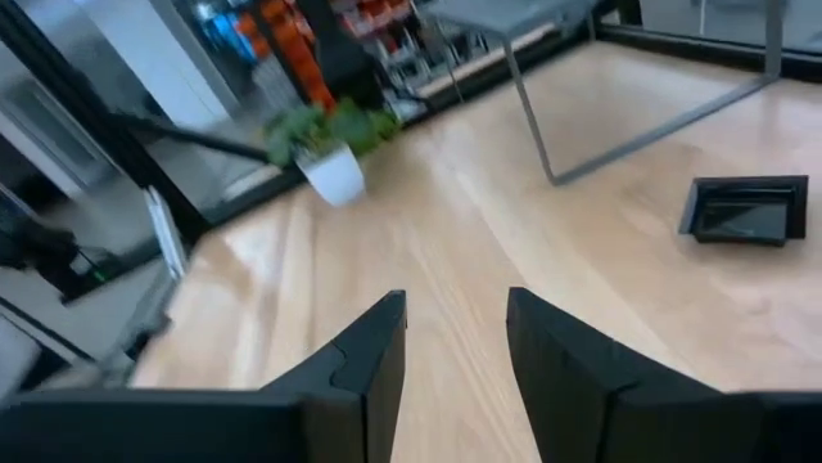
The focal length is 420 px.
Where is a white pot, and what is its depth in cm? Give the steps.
Pixel: (332, 176)
Opposite edges: (313, 187), (356, 161)
Size in the image = √((356 - 313)² + (187 - 161)²) = 50 px
Real size ≈ 6.5 cm
Distance from the camera = focal length · real size / size in the image = 420 · 6.5 / 50 = 54.6 cm
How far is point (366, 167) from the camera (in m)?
0.647
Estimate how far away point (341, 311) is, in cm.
39.2
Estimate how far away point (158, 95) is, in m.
4.519
